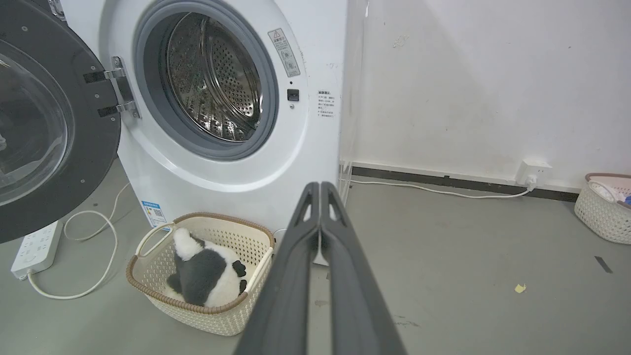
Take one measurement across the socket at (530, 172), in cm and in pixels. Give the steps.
True size: about 10.9 cm
Opposite edges: (518, 170), (549, 175)
Apparent size = sqrt((549 - 518)^2 + (175 - 170)^2) = 31 px
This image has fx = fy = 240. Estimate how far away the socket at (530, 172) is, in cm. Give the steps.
Depth = focal length * true size / apparent size = 240 * 10.9 / 31 = 84.4 cm
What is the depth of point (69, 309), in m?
0.573
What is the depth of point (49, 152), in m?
0.463
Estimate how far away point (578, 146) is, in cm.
82.3
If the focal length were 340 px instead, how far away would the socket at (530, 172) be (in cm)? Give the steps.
Depth = focal length * true size / apparent size = 340 * 10.9 / 31 = 119.5 cm
